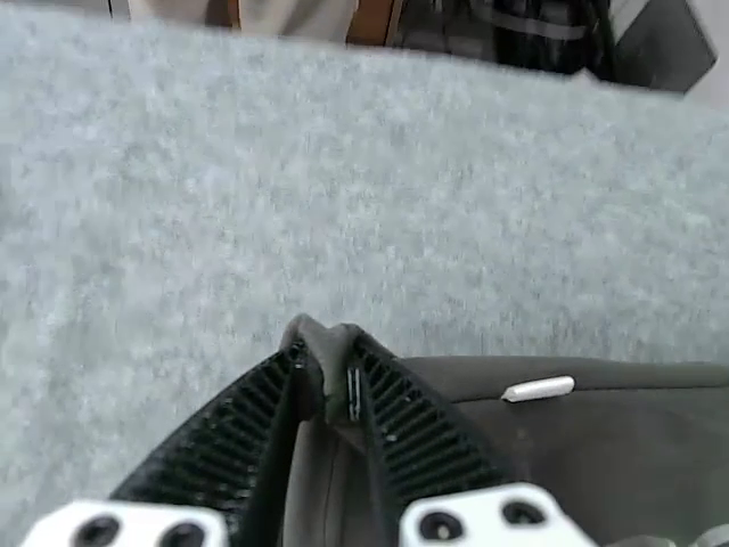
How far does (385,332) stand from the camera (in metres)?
0.257

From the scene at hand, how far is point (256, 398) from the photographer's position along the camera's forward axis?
10.6cm

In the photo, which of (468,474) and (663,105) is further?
(663,105)

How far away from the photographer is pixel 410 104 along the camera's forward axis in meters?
0.319

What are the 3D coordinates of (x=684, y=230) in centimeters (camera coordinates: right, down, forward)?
(18.8, -2.2, 29.4)

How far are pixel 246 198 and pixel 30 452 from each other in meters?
0.156

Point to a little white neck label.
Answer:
[539,390]

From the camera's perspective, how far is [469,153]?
1.003ft

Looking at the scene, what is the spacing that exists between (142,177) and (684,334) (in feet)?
0.994

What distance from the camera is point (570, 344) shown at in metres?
0.269

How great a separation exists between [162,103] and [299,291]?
0.493ft

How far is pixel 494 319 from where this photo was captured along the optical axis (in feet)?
0.883

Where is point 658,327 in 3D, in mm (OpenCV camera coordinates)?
(162, 30, 273)

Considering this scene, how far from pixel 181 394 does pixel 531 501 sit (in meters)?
0.196

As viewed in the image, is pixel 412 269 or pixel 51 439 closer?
pixel 51 439

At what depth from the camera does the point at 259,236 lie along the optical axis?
275 mm

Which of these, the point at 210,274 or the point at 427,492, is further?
the point at 210,274

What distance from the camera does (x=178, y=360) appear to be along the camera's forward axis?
24.6 centimetres
